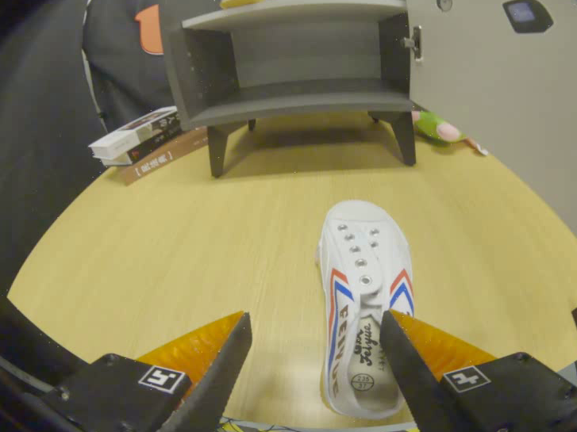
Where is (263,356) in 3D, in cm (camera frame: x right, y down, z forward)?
(-2.3, 13.0, 18.2)

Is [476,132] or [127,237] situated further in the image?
[127,237]

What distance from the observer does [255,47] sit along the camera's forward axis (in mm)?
487

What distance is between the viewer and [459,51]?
156 mm

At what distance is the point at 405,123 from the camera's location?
35.5 cm

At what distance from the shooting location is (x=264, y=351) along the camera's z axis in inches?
7.31

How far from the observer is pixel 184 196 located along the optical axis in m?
0.413

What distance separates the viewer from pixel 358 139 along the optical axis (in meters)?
0.513

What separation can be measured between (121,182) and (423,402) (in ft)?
2.215

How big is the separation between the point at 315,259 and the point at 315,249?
16 millimetres

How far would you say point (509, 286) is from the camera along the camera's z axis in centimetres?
18.2

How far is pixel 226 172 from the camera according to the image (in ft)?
1.509

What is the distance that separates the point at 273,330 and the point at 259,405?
0.253ft

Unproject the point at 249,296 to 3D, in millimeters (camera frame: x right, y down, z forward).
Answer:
(-38, 87, 232)

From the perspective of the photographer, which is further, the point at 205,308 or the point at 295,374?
the point at 205,308

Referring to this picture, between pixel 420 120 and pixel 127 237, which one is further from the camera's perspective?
pixel 420 120

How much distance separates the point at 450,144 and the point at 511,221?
0.971 ft

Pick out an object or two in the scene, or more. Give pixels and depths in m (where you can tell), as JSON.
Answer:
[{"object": "shoe cabinet", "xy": [292, 47], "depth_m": 0.485}, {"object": "tabletop", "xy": [153, 261], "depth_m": 0.288}, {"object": "white shoe", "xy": [364, 300]}]
